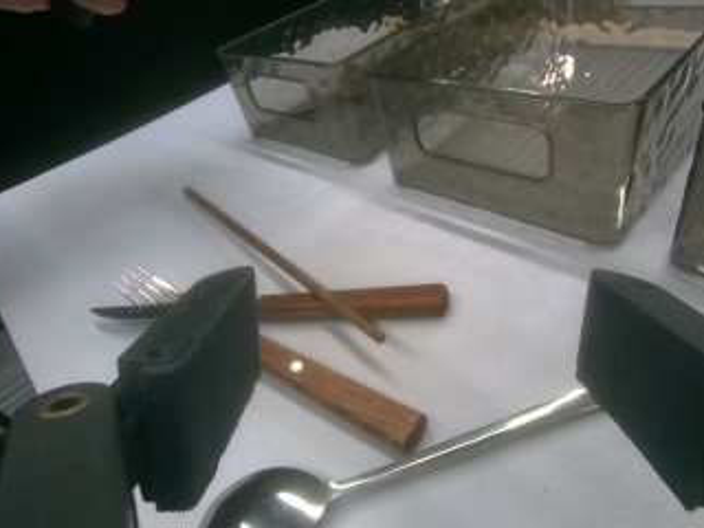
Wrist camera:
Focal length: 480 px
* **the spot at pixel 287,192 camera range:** 35.1 cm
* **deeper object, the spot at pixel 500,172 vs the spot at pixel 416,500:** the spot at pixel 500,172
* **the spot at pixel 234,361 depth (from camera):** 8.4 cm
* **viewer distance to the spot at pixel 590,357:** 9.4 cm
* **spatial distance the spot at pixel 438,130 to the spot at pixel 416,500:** 19.2 cm
